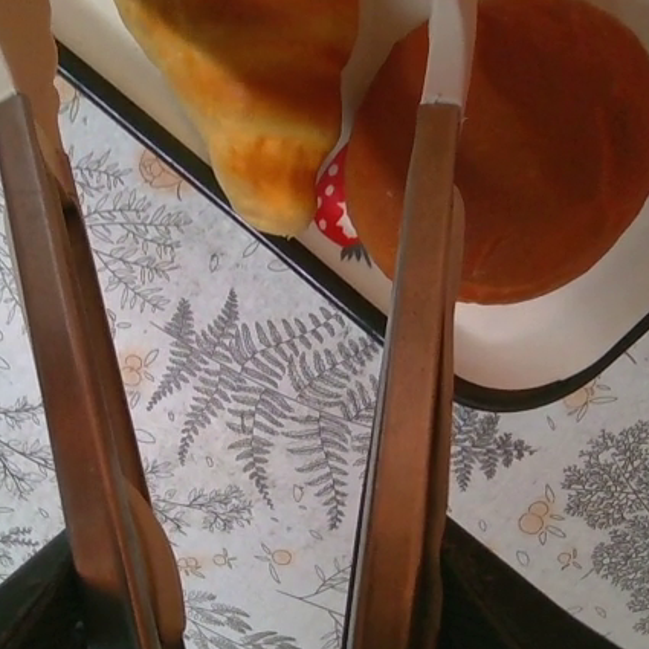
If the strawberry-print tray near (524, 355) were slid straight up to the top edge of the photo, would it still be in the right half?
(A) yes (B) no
(A)
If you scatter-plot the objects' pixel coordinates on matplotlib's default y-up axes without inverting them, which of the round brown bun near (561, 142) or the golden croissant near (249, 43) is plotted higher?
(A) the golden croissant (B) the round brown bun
(B)
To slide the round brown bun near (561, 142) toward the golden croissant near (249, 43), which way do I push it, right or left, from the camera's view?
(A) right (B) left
(B)
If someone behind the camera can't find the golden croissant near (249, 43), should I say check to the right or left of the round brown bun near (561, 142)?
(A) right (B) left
(B)
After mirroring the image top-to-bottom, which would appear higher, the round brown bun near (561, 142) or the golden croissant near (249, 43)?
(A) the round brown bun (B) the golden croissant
(A)
